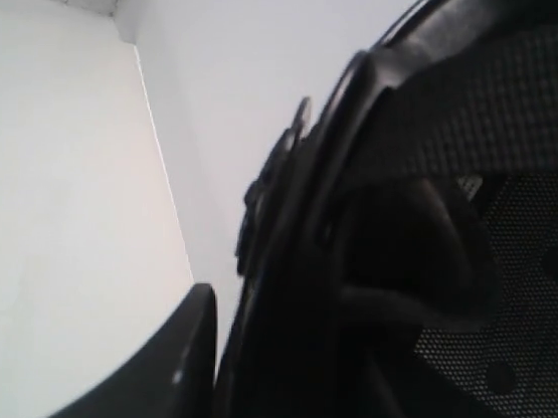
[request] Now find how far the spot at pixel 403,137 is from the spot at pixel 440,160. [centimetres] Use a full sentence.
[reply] The estimated distance from the spot at pixel 403,137 to the spot at pixel 440,160 is 0.7 cm.
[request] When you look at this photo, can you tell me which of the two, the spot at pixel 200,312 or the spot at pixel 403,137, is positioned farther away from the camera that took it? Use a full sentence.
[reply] From the camera's viewpoint, the farther of the spot at pixel 200,312 and the spot at pixel 403,137 is the spot at pixel 200,312.
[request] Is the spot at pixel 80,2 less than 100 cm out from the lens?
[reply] No
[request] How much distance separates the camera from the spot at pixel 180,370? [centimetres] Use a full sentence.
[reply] Measured from the camera, the spot at pixel 180,370 is 8.0 cm away.
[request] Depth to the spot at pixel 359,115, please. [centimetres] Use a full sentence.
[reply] In this image, the depth of the spot at pixel 359,115 is roughly 7.8 cm.
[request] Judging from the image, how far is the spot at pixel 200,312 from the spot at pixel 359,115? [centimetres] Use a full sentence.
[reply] A string stretched from the spot at pixel 200,312 to the spot at pixel 359,115 would measure 5.0 cm.
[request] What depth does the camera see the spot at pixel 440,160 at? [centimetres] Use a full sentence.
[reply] From the viewpoint of this photo, the spot at pixel 440,160 is 6.9 cm away.
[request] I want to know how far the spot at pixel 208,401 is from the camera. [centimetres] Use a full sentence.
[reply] The z-distance from the camera to the spot at pixel 208,401 is 9.7 cm.
